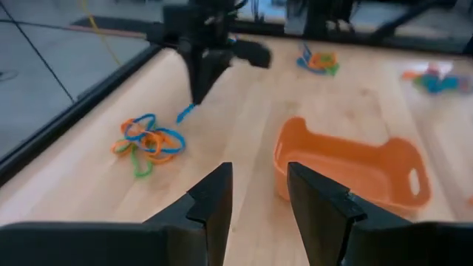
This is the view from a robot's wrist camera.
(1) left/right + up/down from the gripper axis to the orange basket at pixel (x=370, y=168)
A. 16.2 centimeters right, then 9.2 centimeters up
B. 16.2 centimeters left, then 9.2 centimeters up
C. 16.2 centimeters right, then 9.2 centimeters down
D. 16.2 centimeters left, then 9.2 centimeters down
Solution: C. 16.2 centimeters right, then 9.2 centimeters down
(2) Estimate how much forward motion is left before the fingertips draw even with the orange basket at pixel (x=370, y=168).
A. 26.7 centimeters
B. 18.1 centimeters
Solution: B. 18.1 centimeters
